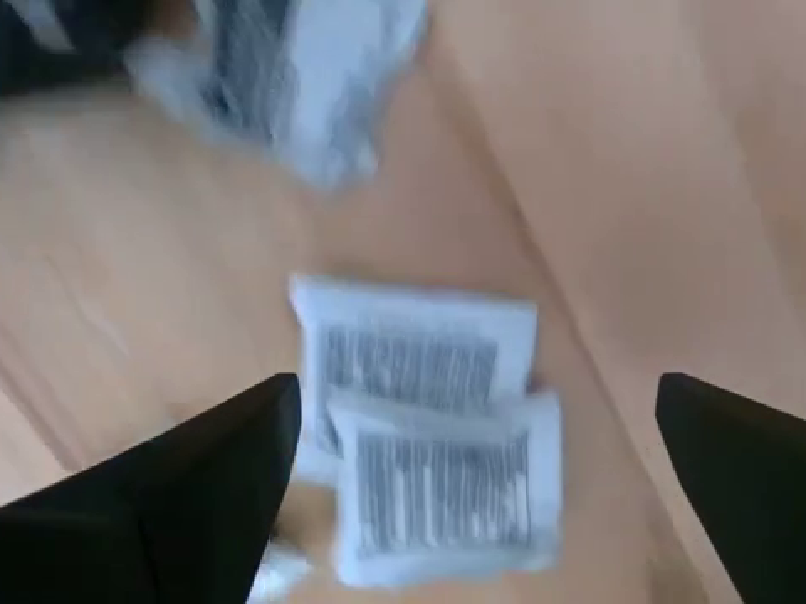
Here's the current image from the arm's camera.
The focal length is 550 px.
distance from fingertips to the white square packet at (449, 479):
3.4 cm
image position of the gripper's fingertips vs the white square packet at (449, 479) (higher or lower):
higher
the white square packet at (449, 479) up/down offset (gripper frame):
down 3.0 cm
